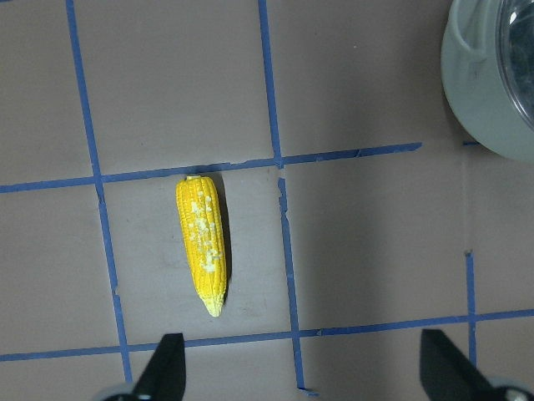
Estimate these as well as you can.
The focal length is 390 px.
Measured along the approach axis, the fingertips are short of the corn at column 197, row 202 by 30.4 centimetres.
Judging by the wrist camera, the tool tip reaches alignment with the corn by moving up.
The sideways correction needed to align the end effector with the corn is 10.1 centimetres to the left.
